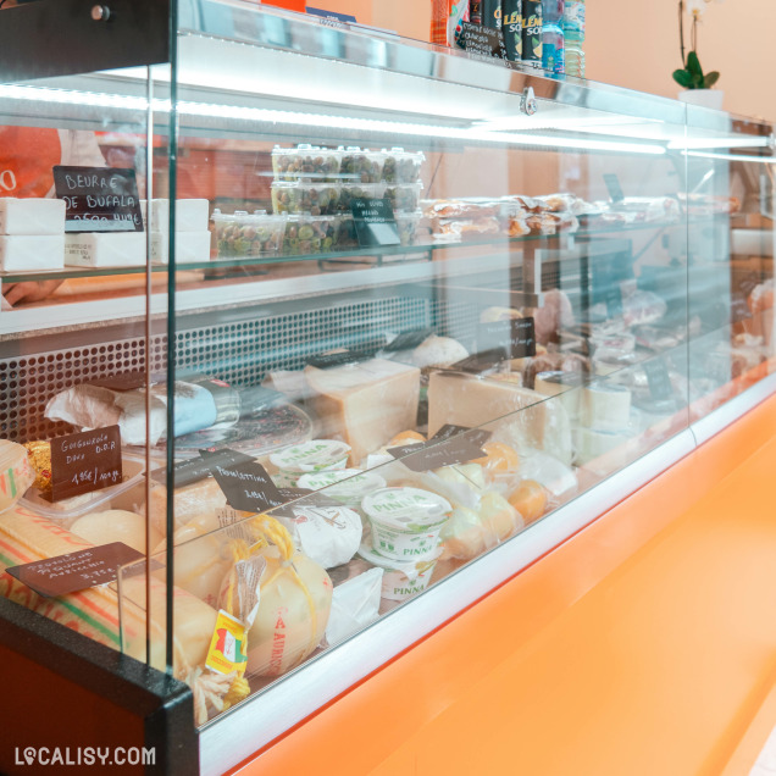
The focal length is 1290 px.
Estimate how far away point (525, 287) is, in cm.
233.0
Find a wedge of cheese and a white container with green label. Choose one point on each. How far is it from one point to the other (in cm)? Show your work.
Wedge of cheese: at (499, 413), depth ≈ 186.1 cm
White container with green label: at (405, 522), depth ≈ 144.5 cm
Difference in the image plane ≈ 18.2 cm
Depth difference = 186.1 - 144.5 = 41.6 cm
Straight-line distance = sqrt(difference in the image plane^2 + depth difference^2) = sqrt(18.2^2 + 41.6^2) = 45.4 cm
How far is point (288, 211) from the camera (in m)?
1.63
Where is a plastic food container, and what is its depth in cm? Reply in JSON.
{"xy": [88, 499], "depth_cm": 138.4}
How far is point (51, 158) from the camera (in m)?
1.40
